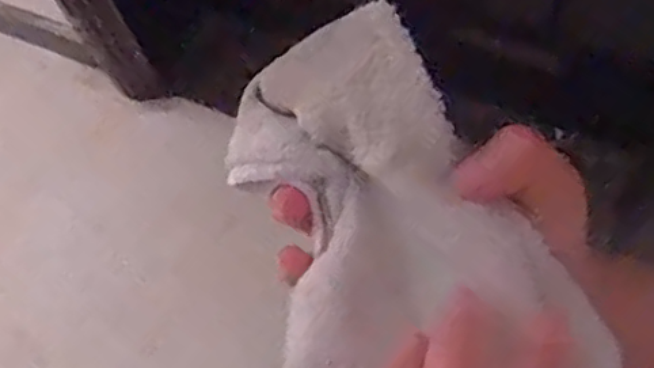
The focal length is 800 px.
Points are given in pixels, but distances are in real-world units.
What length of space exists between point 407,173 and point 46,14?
1.506 meters

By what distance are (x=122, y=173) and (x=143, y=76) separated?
0.236 meters

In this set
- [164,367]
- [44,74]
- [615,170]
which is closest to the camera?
[615,170]

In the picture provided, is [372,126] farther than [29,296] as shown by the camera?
No

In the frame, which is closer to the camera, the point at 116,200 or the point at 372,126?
the point at 372,126

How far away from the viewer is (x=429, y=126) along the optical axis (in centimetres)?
26.2

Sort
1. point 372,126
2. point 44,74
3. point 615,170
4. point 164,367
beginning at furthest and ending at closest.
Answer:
point 44,74 → point 164,367 → point 615,170 → point 372,126

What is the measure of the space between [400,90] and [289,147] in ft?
0.142

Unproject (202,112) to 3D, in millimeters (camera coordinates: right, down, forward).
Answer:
(-256, -148, 1662)

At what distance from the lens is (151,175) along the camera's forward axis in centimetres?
166.8

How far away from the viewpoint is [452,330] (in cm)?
25.2

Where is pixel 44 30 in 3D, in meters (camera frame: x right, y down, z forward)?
(-0.579, -0.314, 1.668)

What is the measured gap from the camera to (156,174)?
1667mm

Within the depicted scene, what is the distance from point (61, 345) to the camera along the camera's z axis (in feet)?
5.226

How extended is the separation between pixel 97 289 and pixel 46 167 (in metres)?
0.295

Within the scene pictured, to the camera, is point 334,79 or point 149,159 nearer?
point 334,79

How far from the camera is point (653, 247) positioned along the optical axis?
1.075 meters

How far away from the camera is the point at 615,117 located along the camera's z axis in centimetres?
99.5

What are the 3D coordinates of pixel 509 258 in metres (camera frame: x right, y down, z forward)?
(0.062, 0.025, 0.266)

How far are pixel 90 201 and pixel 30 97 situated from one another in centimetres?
27.3

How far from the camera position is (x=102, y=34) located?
1429 mm

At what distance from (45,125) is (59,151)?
6.7 cm

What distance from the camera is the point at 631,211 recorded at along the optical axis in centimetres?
106.7
